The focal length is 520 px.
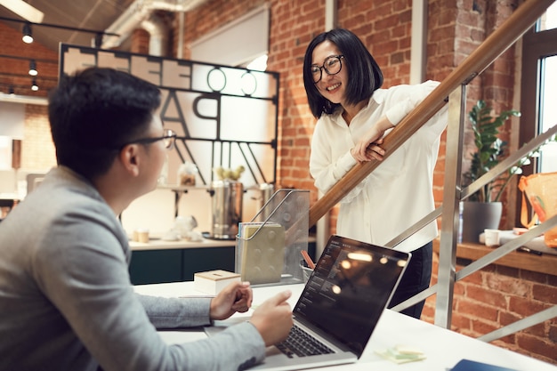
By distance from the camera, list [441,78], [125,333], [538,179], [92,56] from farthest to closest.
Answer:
[92,56] > [441,78] > [538,179] > [125,333]

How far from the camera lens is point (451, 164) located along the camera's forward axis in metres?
1.46

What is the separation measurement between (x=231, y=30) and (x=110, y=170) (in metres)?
4.66

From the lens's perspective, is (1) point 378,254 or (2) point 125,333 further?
(1) point 378,254

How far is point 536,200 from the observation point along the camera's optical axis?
247 centimetres

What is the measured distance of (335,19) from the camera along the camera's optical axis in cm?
374

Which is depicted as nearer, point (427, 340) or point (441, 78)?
point (427, 340)

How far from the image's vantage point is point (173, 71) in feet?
13.0

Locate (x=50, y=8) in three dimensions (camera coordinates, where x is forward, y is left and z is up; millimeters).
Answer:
(6738, 2950, 2289)

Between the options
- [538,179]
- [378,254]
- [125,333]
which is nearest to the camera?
[125,333]

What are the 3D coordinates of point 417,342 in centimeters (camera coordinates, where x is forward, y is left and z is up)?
(115, -31, -35)

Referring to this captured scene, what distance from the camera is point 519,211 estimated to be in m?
3.04

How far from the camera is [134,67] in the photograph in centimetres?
379

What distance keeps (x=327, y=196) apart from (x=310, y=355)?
86cm

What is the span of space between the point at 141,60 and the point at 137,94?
3121 mm

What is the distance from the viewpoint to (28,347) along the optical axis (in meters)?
0.83

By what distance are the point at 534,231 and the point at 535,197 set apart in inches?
53.6

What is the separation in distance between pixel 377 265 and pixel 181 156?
310 centimetres

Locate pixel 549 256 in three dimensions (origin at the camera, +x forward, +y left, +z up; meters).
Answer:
(2.47, -1.29, -0.34)

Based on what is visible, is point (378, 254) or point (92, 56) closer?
point (378, 254)

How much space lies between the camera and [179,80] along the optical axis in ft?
13.0

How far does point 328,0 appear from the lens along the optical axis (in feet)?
12.3

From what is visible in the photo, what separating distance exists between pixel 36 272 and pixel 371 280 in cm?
66
